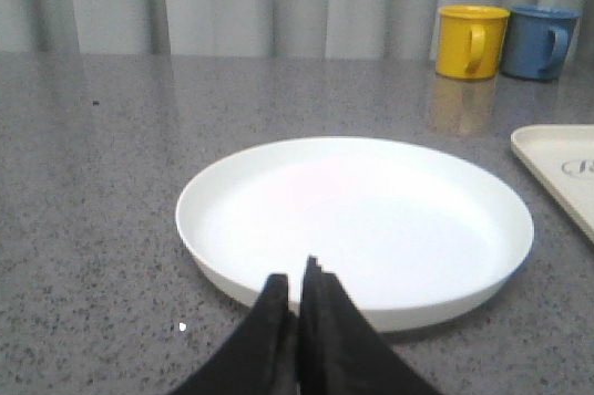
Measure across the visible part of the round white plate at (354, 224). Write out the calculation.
Physical size ≈ 17.3 cm
Edge pixels: (180, 195), (522, 263)
Apparent size = √((522 − 180)² + (263 − 195)²) = 349 px
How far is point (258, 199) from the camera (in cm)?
33.5
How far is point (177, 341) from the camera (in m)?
0.22
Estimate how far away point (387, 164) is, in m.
0.37
